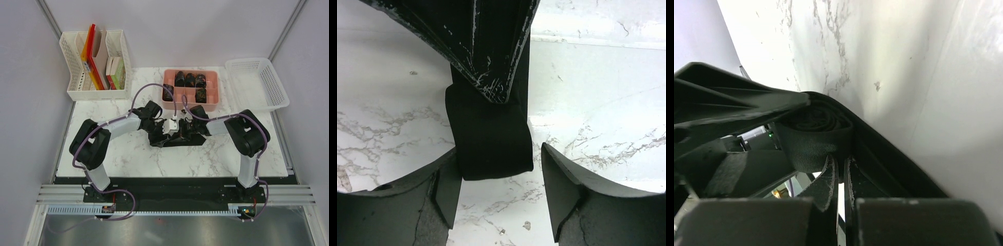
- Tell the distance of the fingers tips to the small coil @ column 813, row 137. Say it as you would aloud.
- Three centimetres
